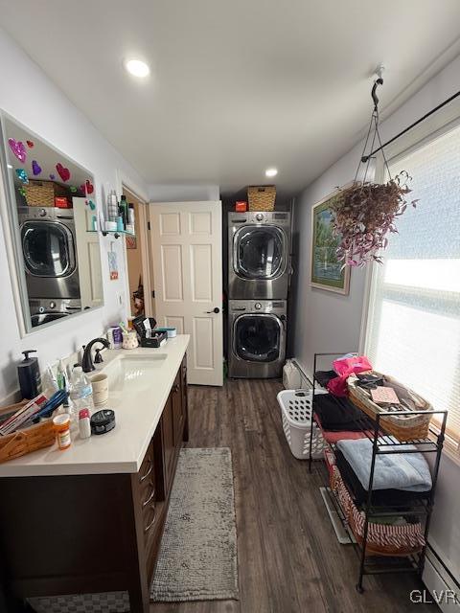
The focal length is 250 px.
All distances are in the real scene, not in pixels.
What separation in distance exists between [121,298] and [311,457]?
1.92m

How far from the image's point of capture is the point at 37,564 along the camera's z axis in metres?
0.92

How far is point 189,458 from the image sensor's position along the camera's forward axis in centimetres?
194

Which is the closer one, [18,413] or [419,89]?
[18,413]

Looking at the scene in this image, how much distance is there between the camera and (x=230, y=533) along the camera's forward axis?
1398 millimetres

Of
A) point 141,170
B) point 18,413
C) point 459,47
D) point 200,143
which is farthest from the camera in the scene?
point 141,170

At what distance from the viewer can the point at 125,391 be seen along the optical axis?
1.23m

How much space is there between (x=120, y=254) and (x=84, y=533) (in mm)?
1737

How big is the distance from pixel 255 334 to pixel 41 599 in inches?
103

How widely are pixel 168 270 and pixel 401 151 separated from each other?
2305 millimetres

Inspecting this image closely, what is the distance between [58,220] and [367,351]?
204 centimetres

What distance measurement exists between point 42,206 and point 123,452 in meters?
1.15

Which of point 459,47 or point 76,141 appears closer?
point 459,47

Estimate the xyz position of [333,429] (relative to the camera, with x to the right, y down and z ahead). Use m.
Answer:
(0.63, 0.75, 1.53)

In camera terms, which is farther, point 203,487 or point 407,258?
point 203,487

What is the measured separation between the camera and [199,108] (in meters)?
1.46

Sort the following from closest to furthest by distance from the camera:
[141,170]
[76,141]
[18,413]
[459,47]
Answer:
[18,413], [459,47], [76,141], [141,170]

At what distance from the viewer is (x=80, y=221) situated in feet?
4.79

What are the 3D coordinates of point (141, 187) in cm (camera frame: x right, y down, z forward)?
(-92, -124, 260)

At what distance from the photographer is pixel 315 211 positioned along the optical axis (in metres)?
2.64

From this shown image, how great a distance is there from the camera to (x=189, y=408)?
2666 mm

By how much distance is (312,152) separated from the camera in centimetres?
206

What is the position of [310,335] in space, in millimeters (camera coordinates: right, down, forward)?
(925, 338, 2900)
